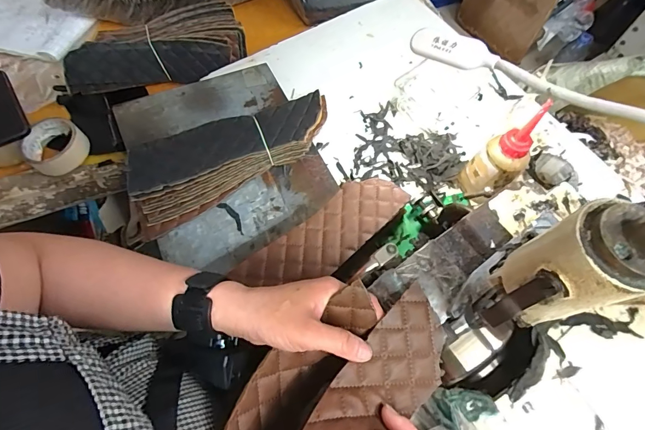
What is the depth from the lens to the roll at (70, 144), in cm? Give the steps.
Opposite edges: (21, 147), (90, 147)
Real size across the line of sight ≈ 11.1 cm
Size in pixels = 90 − 21 = 69 px
Focal length ≈ 370 px
Distance from the camera = focal length × real size / size in pixels = 370 × 11.1 / 69 = 59.5 cm
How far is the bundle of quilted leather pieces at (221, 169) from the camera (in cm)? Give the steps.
Opposite edges: (130, 203), (324, 99)
Real size across the line of sight ≈ 30.6 cm
Size in pixels = √((324 − 130)² + (203 − 99)²) = 220 px
Distance from the camera = focal length × real size / size in pixels = 370 × 30.6 / 220 = 51.5 cm
